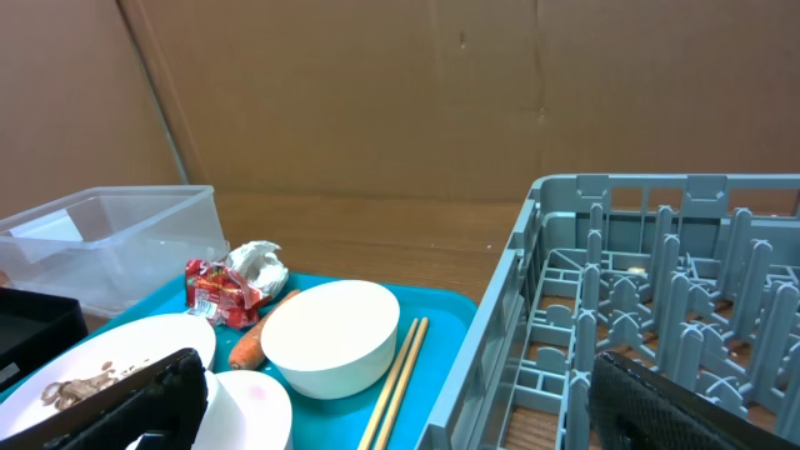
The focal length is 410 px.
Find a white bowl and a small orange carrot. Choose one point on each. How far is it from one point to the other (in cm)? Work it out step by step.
White bowl: at (329, 335), depth ≈ 34.6 cm
Small orange carrot: at (245, 360), depth ≈ 35.7 cm
Offset in the image plane ≈ 8.0 cm
Depth offset = 35.7 − 34.6 = 1.1 cm
Distance = √(offset in the image plane² + depth offset²) = √(8.0² + 1.1²) = 8.1 cm
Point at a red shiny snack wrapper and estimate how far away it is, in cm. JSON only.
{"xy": [223, 300], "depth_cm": 45.6}
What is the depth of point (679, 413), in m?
0.066
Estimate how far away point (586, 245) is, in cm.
43.5
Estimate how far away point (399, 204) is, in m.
0.699
